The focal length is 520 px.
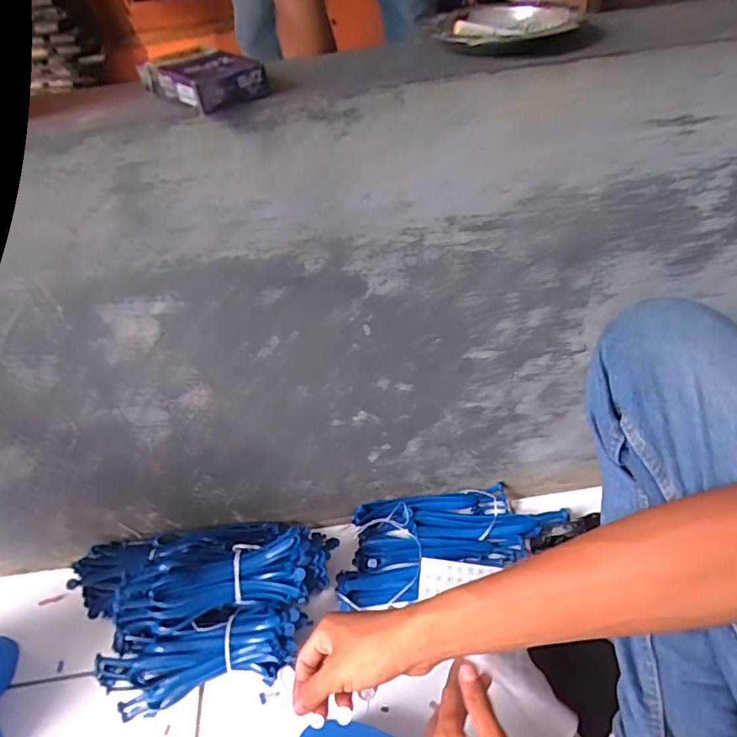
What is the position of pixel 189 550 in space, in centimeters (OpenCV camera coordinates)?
(-21.8, 22.1, 62.6)

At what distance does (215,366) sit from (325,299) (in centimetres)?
13.0

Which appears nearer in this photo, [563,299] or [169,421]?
[563,299]

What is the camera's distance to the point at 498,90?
0.36 metres

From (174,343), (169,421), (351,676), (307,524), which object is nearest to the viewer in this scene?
(351,676)

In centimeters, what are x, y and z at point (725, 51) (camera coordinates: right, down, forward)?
(24.3, -21.6, 35.2)

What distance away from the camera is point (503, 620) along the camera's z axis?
0.36 meters

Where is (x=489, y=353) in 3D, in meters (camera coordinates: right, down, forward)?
(0.121, -0.015, 0.517)

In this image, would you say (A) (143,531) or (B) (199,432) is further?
(A) (143,531)

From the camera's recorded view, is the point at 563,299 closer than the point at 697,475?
No

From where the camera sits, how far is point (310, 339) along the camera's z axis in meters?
0.48

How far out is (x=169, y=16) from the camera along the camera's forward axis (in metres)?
1.66

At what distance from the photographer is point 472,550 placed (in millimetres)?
628

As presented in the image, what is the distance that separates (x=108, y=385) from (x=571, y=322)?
17.72 inches

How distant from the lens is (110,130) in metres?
0.35

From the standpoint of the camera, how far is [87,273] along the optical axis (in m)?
0.41

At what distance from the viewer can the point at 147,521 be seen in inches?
25.42

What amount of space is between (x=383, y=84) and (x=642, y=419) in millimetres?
301

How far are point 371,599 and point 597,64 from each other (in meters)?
0.56

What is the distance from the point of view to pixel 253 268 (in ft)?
1.40

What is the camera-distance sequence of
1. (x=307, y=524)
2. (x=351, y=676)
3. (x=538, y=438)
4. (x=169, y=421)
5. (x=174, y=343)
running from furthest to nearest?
(x=307, y=524), (x=538, y=438), (x=169, y=421), (x=174, y=343), (x=351, y=676)

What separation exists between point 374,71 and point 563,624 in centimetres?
39.2

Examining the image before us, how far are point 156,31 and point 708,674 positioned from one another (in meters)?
2.11
